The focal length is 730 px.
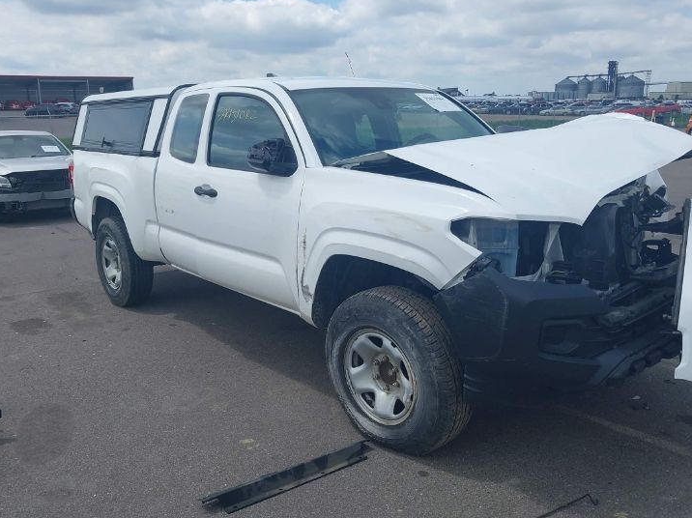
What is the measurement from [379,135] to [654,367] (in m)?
2.46

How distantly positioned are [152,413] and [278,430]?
85cm

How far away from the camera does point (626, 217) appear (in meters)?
3.96

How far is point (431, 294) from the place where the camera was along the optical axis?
3.91 metres

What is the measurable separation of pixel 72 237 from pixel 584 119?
8058mm

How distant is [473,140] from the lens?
4455 mm

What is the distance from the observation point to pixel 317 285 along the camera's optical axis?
426cm

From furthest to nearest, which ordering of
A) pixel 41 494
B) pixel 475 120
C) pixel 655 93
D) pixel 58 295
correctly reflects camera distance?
pixel 655 93
pixel 58 295
pixel 475 120
pixel 41 494

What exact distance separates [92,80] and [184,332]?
2786 inches

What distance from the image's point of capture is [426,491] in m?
3.52

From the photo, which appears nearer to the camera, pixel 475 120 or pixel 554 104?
pixel 475 120

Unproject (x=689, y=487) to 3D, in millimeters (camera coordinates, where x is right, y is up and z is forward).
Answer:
(1648, -1097, 3520)

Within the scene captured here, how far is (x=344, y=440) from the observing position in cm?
407

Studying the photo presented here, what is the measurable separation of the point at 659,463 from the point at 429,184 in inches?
73.2

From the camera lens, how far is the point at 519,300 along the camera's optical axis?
326 centimetres

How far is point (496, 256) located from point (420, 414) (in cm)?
88

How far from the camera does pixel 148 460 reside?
386 cm

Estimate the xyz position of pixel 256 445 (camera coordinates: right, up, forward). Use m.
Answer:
(-0.50, -1.03, 4.02)

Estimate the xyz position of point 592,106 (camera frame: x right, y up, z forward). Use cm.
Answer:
(1821, 1122, 5425)

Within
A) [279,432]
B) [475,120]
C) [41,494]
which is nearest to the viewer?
[41,494]

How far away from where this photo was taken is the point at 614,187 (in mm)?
3665

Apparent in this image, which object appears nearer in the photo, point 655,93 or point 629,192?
point 629,192

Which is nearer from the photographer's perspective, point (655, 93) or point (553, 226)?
point (553, 226)
